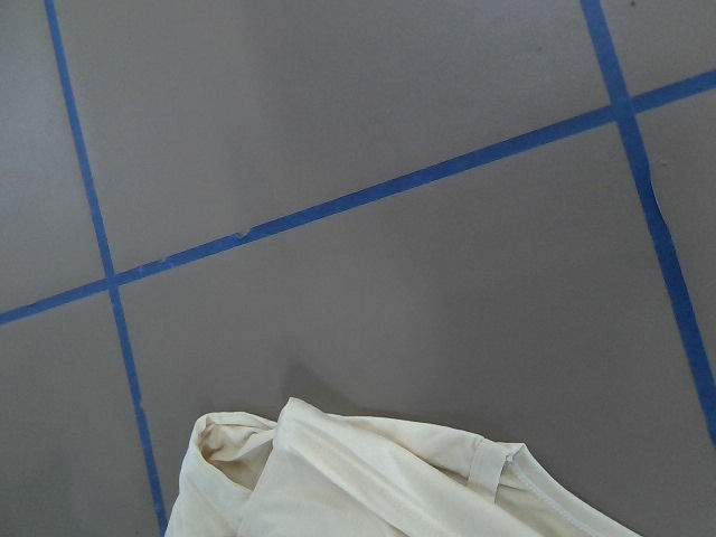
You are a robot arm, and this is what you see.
The point at (178, 505) sits 38 centimeters from the camera.
The camera's distance to the point at (531, 190) comes out to 32 centimeters.
Relative to the camera, the point at (198, 482) sits at a depth of 38 centimeters.
The depth of the point at (380, 241) is 35 centimeters.
The image puts the point at (501, 148) at a depth of 32 centimeters.
The distance of the point at (380, 241) from the point at (464, 283) is about 6 centimeters.
